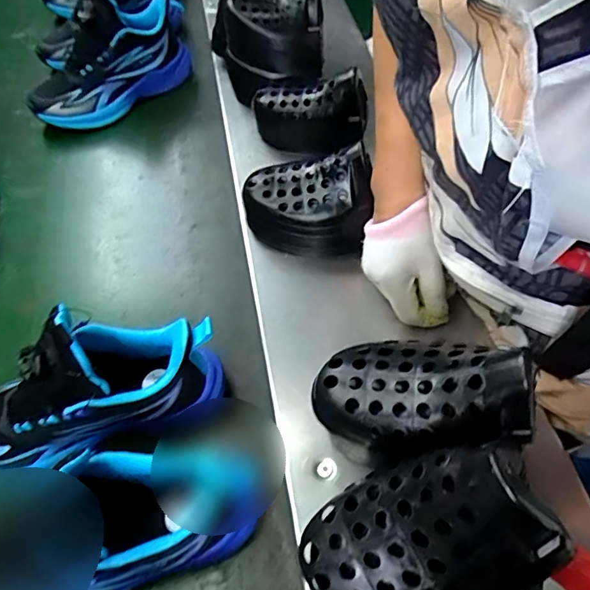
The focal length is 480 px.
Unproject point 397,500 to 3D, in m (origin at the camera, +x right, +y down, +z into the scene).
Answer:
(0.051, 0.104, 0.240)

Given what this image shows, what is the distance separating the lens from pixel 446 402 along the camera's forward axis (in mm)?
263

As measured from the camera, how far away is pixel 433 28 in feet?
0.817

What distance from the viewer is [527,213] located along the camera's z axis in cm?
22.0

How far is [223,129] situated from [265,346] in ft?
1.180

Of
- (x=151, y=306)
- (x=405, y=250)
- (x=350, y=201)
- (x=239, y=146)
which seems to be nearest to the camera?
(x=405, y=250)

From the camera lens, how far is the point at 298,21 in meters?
0.605

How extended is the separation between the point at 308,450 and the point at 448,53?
1.045 feet

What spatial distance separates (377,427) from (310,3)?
1.788ft

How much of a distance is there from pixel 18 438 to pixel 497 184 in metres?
0.408

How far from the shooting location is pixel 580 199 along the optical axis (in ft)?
0.702

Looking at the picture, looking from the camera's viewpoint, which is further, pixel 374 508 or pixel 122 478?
pixel 122 478

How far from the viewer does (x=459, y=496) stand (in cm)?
21.5

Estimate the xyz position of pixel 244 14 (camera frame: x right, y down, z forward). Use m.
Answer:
(-0.064, -0.352, 0.611)

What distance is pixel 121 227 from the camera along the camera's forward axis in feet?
2.022

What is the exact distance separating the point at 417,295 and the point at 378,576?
0.269 m

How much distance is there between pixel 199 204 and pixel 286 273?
16.9cm

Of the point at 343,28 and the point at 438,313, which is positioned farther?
the point at 343,28

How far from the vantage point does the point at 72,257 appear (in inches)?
23.24

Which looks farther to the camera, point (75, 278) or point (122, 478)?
point (75, 278)

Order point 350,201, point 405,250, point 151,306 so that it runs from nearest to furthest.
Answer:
point 405,250 → point 350,201 → point 151,306

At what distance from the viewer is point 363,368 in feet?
0.976

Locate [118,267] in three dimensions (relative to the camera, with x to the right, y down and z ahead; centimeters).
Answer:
(-21.2, -3.2, 57.6)
